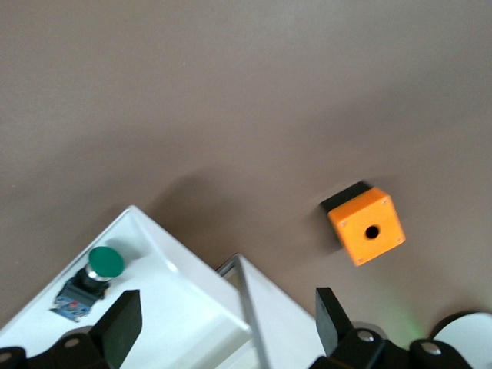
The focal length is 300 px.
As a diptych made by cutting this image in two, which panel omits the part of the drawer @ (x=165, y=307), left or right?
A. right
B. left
A
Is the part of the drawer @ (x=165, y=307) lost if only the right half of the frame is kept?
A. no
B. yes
B
